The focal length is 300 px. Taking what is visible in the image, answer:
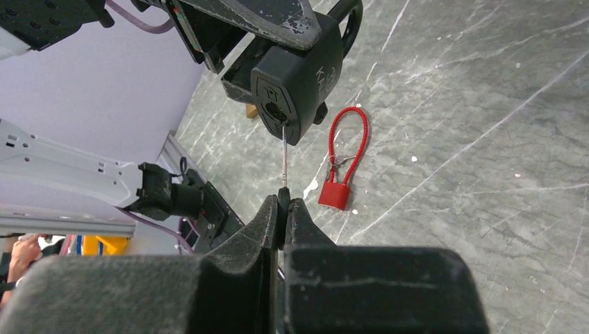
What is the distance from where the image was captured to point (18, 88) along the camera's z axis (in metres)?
0.595

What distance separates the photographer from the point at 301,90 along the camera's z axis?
0.139 m

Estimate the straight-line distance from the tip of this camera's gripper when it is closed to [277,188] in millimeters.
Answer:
333

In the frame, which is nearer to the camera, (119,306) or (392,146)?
(119,306)

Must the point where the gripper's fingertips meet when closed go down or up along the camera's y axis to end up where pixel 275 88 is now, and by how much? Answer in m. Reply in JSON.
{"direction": "up", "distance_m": 0.053}

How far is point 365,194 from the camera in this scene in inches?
14.56

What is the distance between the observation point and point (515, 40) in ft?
0.966

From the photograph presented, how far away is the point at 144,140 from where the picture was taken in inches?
30.94

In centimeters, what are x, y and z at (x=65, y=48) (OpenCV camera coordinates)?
(-48.2, -24.1, 61.3)

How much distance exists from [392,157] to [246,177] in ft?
0.907

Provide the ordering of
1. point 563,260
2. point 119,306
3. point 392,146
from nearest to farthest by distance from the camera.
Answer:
point 119,306, point 563,260, point 392,146

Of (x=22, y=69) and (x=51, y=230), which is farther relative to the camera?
(x=51, y=230)

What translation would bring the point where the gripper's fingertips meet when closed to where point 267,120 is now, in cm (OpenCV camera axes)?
(-1.3, -4.4, 2.0)

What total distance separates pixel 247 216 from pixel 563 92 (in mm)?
436

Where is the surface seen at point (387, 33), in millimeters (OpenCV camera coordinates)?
(118, -176, 402)

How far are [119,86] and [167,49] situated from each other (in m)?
0.142

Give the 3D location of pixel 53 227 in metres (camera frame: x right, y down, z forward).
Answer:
(-0.594, 0.150, 0.719)

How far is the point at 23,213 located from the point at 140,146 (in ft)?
0.952

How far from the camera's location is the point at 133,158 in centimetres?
79.0

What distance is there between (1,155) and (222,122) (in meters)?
0.355

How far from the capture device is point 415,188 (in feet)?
1.079

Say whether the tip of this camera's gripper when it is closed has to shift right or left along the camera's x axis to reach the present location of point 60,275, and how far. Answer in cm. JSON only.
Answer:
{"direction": "left", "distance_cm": 2.0}

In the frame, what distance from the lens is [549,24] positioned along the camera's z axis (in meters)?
0.279

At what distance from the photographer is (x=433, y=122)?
13.08 inches

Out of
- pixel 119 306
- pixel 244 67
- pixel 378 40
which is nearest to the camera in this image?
pixel 119 306

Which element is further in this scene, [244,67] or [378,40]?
[378,40]

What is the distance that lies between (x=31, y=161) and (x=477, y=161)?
20.52 inches
